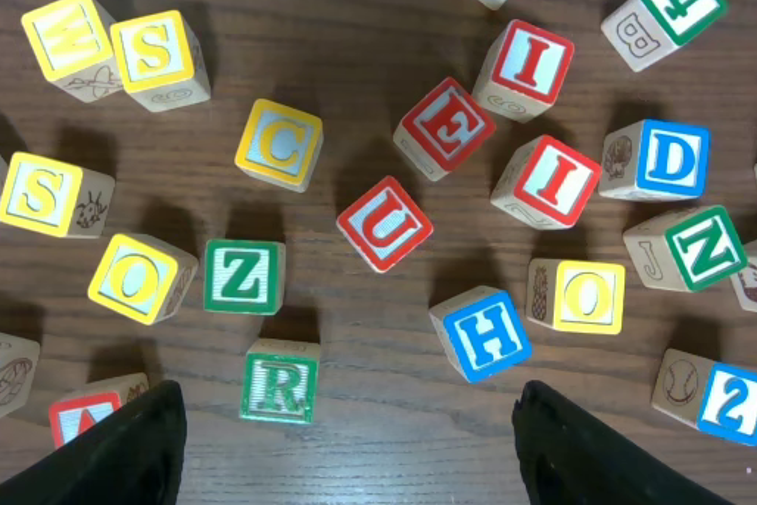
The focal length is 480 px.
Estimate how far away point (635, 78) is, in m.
0.232
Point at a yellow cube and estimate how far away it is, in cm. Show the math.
Position in the image: (282, 137)
Opposite edges: (243, 132), (317, 158)
Size in pixels = √((317 - 243)² + (158 - 132)²) = 78 px
Real size ≈ 3.2 cm
Distance from the camera = focal length · real size / size in pixels = 480 · 3.2 / 78 = 19.7 cm
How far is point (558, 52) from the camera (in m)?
0.201
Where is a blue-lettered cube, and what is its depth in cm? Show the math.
Position in the image: (476, 320)
Opposite edges: (445, 349), (518, 316)
Size in pixels = √((518 - 445)² + (349 - 316)²) = 80 px
Real size ≈ 3.3 cm
Distance from the camera = focal length · real size / size in pixels = 480 · 3.3 / 80 = 19.8 cm
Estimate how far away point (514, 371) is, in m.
0.228
